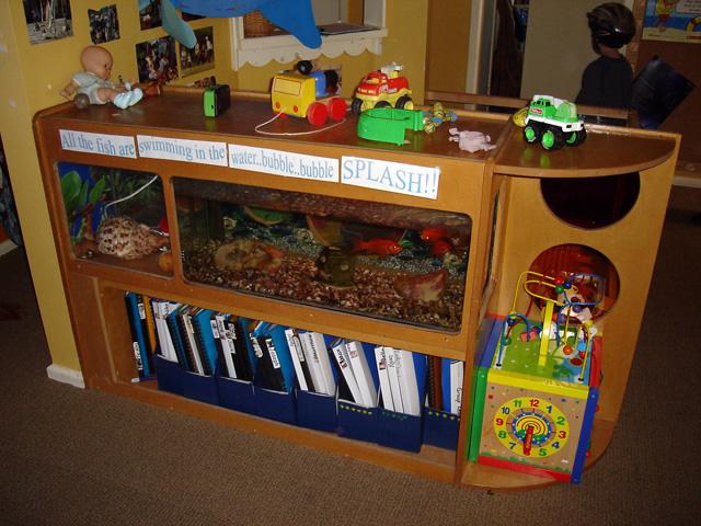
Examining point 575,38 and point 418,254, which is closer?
point 418,254

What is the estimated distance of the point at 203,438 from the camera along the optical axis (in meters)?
1.93

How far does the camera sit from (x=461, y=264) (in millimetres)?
1552

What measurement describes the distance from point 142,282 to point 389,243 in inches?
27.8

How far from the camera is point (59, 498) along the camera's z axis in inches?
67.6

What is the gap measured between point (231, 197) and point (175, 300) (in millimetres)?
364

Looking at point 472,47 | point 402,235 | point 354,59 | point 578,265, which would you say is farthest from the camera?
point 472,47

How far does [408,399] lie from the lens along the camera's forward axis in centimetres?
178

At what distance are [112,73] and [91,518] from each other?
3.94 ft

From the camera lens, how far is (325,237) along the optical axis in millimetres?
1768

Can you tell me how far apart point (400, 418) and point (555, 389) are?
41 centimetres

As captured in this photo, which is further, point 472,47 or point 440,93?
point 472,47

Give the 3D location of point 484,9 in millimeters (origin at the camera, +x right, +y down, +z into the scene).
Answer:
(727, -1373, 3611)

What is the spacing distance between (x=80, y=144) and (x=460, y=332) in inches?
42.6

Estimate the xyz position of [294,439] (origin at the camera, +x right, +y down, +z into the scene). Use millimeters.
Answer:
(-162, 508, 1916)

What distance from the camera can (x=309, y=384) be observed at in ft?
6.14

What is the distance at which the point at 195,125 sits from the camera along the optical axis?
1646mm

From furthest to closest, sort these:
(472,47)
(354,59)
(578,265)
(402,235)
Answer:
1. (472,47)
2. (354,59)
3. (578,265)
4. (402,235)

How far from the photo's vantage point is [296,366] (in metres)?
1.86

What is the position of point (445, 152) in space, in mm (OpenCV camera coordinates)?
(204, -237, 1437)

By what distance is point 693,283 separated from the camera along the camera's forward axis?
109 inches

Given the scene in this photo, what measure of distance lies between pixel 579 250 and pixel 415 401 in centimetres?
73
